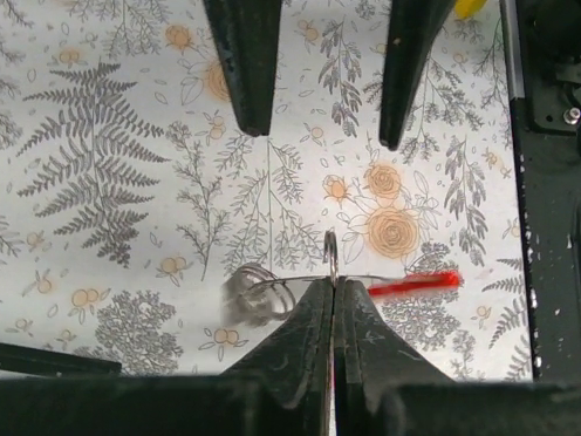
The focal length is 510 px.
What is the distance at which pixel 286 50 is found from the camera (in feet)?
1.363

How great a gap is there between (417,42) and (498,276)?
0.315m

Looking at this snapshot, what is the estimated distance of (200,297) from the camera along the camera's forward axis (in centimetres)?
35.6

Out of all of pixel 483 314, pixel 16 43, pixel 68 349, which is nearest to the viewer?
pixel 68 349

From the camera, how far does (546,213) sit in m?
0.393

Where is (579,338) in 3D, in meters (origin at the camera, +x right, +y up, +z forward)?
(0.225, -0.094, 0.367)

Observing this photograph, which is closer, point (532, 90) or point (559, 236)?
point (559, 236)

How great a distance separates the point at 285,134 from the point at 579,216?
0.252m

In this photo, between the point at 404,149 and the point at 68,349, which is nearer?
the point at 68,349

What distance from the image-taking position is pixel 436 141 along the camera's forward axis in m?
0.405

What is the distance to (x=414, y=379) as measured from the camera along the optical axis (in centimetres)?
7.4

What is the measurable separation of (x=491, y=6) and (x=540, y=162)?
156mm

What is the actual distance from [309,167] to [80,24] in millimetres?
207

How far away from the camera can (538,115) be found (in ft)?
1.342

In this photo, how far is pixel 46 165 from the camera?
373 millimetres

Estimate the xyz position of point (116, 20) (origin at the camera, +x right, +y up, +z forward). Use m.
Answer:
(-0.133, 0.153, 0.410)

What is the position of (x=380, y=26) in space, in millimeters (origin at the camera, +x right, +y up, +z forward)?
(78, 165, 430)

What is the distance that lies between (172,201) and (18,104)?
130mm

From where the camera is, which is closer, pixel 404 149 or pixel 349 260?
pixel 349 260

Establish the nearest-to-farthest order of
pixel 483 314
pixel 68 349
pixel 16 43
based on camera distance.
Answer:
pixel 68 349 → pixel 483 314 → pixel 16 43

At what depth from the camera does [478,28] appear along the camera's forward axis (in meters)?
0.440

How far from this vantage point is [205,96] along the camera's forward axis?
0.398m

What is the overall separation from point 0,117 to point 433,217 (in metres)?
0.324
